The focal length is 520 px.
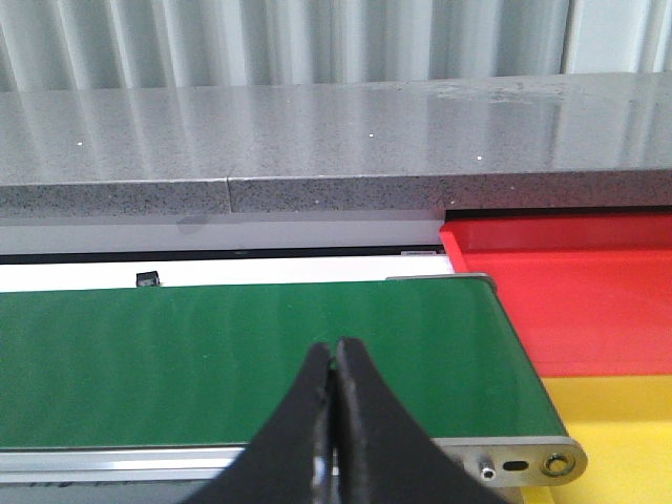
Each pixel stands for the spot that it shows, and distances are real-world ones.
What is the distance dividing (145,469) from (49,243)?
418 millimetres

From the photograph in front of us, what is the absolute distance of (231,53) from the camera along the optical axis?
3.543 feet

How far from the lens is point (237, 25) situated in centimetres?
105.0

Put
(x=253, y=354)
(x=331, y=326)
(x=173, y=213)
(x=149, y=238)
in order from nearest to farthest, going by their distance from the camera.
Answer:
(x=253, y=354), (x=331, y=326), (x=173, y=213), (x=149, y=238)

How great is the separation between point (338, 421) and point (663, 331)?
0.419m

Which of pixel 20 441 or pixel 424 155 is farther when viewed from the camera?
pixel 424 155

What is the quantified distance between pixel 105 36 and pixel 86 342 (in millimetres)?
966

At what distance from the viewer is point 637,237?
0.533 meters

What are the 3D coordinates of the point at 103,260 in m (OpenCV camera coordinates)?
(-0.260, 0.024, 0.589)

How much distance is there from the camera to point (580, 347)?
1.320 ft

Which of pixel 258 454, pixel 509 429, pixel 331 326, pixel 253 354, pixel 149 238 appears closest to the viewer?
pixel 258 454

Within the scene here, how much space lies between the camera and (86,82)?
1126 mm

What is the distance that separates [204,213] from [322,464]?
490mm

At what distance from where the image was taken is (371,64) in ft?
3.584

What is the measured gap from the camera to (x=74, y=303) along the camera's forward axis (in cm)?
36.6

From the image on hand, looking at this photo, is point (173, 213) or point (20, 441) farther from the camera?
point (173, 213)

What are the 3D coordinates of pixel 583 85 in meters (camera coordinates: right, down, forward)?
(0.444, -0.274, 0.925)

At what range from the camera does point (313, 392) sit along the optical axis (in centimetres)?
8.9

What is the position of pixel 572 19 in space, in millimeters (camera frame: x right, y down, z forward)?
(468, -430, 1018)

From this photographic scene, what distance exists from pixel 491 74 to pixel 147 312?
92.9 cm

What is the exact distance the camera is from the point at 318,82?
1.125 meters

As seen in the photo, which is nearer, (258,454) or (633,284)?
(258,454)

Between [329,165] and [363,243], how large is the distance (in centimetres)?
9.3
